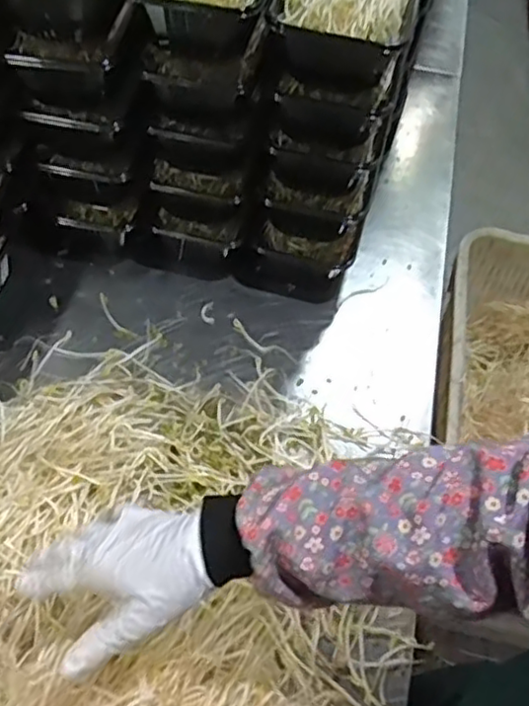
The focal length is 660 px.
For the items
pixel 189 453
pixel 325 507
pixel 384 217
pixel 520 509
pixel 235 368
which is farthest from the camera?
pixel 384 217

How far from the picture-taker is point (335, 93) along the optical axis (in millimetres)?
598

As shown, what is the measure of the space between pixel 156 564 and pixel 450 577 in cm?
18.0

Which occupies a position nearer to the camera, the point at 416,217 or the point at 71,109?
the point at 71,109

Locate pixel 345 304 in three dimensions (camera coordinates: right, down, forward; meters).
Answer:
(0.095, -0.057, 0.779)

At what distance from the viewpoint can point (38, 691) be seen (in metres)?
0.485

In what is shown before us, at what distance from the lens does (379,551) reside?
389 mm

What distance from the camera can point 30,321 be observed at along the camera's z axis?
73.8 cm

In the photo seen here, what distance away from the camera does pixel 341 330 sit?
2.481ft

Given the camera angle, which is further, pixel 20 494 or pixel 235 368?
pixel 235 368

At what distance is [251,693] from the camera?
0.523 meters

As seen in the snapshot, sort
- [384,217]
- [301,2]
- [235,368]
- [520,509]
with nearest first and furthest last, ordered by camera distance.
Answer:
[520,509], [301,2], [235,368], [384,217]

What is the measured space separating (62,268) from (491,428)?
745 mm

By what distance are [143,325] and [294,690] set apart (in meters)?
0.397

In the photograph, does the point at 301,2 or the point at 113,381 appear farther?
the point at 113,381

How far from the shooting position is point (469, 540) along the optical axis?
38.5 cm

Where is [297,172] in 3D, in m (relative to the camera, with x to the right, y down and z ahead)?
(0.033, -0.181, 0.664)

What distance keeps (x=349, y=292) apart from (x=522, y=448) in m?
0.421

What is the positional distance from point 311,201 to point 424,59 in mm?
528

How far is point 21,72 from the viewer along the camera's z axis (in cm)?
61.9

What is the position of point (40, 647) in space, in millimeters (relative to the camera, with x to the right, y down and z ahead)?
(-182, 239, 540)

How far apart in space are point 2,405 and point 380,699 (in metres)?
0.443

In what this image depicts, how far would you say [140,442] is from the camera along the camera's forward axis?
0.632m
